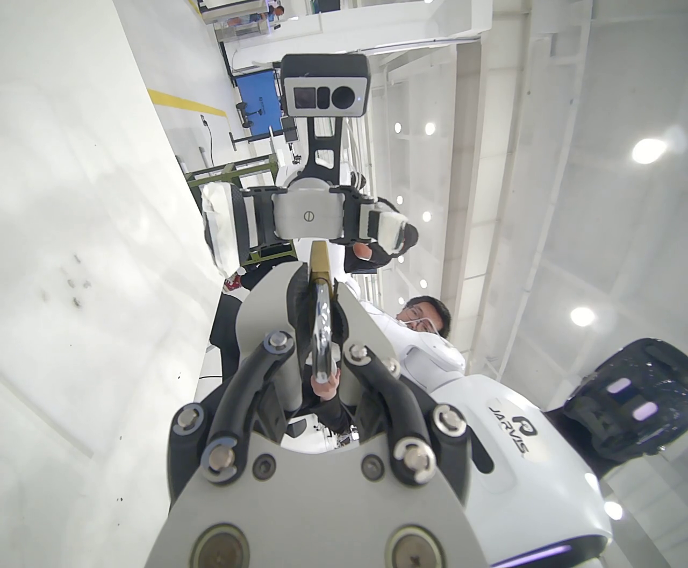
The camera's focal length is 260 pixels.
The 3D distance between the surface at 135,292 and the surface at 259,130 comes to 547.4 cm.
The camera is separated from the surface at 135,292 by 32.7 cm.
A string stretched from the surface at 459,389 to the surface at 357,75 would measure 46.5 cm.
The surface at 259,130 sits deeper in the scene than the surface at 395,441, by 474.3 cm.
